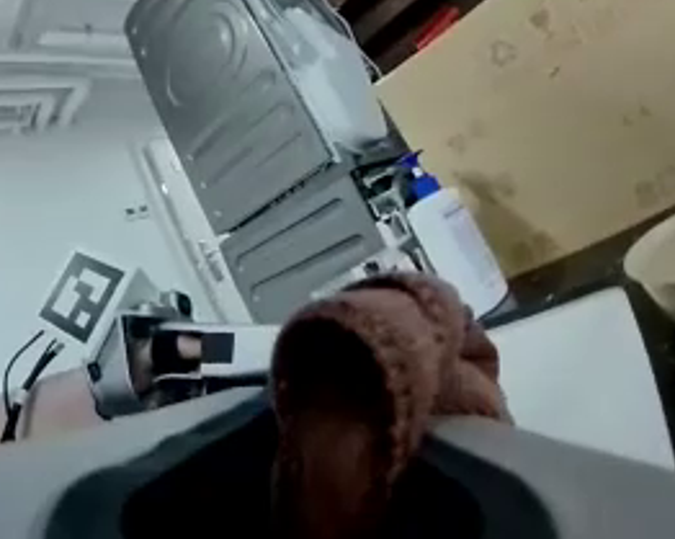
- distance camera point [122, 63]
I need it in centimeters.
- 196.9 centimeters or so.
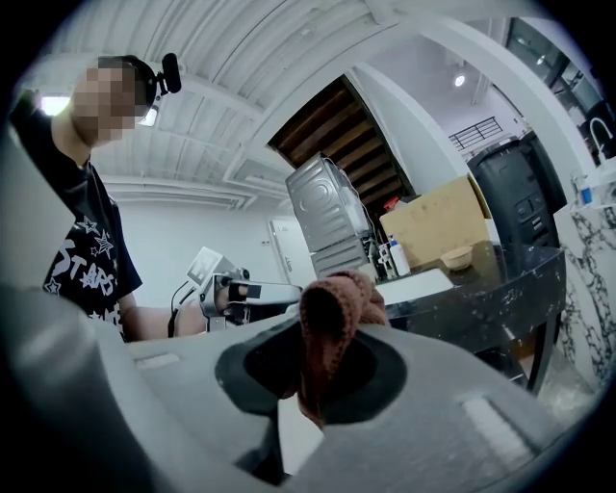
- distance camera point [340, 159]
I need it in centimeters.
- 200.0 centimeters or so.
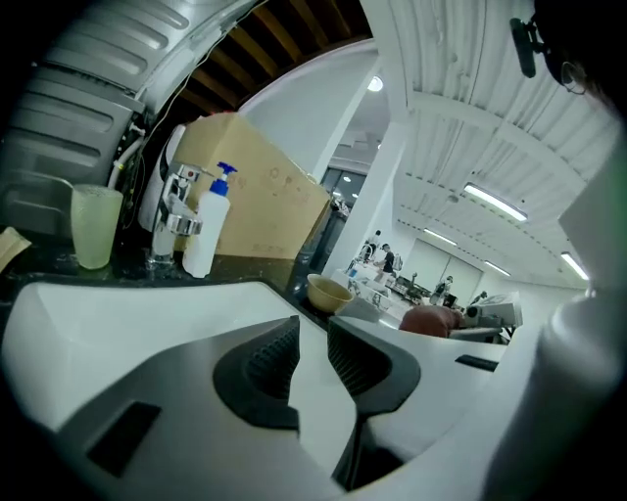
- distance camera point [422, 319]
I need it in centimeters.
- 13.9 centimeters or so.
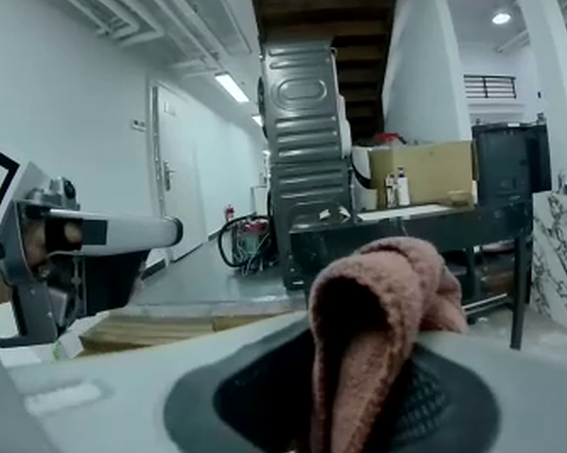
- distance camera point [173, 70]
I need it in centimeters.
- 290.1 centimeters or so.
